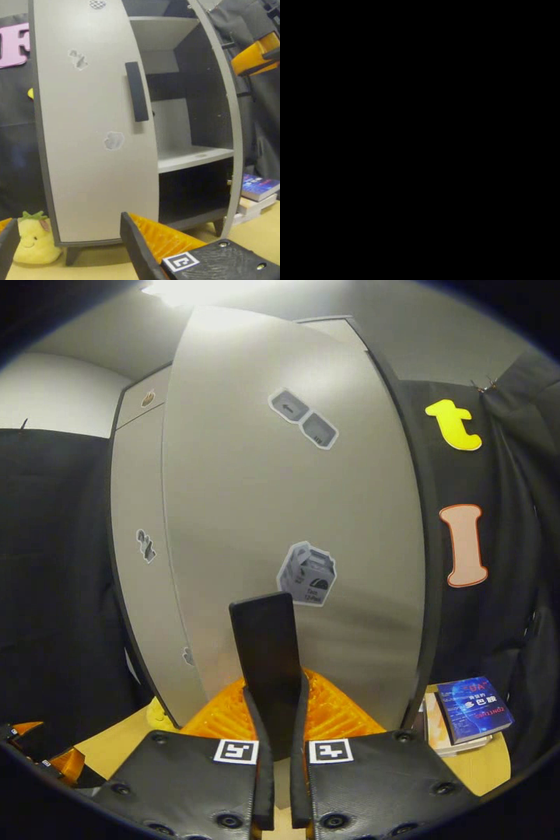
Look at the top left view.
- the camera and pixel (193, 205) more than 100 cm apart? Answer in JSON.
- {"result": false}
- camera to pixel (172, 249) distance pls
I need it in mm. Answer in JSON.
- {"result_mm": 106}
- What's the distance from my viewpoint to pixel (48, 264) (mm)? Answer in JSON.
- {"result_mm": 492}
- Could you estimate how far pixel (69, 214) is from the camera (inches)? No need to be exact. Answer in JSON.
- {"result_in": 17}
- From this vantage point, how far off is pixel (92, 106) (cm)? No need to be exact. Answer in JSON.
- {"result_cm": 42}
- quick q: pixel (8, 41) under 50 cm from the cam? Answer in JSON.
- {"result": false}
